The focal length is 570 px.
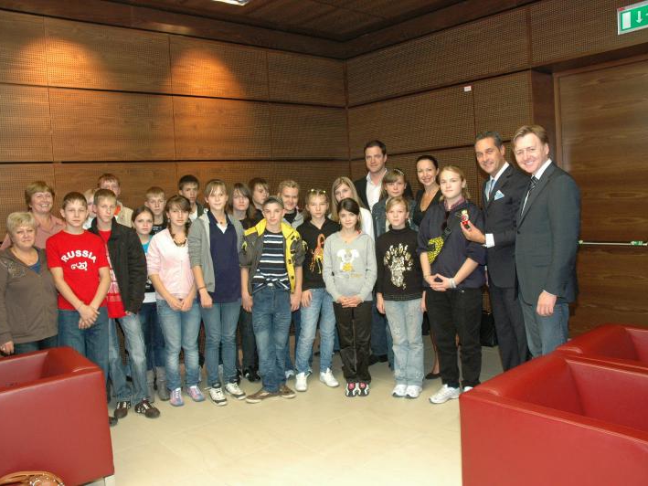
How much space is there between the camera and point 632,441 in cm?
166

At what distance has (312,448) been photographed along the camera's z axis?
10.3 feet

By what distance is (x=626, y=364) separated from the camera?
2222mm

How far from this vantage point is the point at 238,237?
400 cm

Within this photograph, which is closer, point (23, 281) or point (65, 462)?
point (65, 462)

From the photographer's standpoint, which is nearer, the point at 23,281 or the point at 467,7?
the point at 23,281

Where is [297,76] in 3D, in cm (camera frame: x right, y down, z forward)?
(-28, -175, 593)

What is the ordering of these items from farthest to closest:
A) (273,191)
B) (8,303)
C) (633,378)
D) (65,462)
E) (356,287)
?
(273,191), (356,287), (8,303), (65,462), (633,378)

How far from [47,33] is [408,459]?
13.2 ft

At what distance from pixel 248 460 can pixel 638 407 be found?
1.90 m

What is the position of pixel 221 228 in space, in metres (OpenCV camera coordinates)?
(-0.71, -0.10, 3.90)

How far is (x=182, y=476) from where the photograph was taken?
2.89 meters

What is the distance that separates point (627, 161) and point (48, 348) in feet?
14.6

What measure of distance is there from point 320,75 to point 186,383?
3.64m

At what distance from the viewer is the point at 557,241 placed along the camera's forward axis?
281 centimetres

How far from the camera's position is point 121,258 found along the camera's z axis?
3657 mm

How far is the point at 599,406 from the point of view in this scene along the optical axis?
7.29 feet

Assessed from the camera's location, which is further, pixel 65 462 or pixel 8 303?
pixel 8 303

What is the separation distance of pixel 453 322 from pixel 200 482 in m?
1.88

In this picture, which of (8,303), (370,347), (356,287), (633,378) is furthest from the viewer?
(370,347)

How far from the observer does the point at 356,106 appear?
20.6ft

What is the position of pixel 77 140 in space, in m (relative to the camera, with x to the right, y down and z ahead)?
(-1.99, -0.83, 4.51)

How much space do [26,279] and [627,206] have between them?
14.6 ft
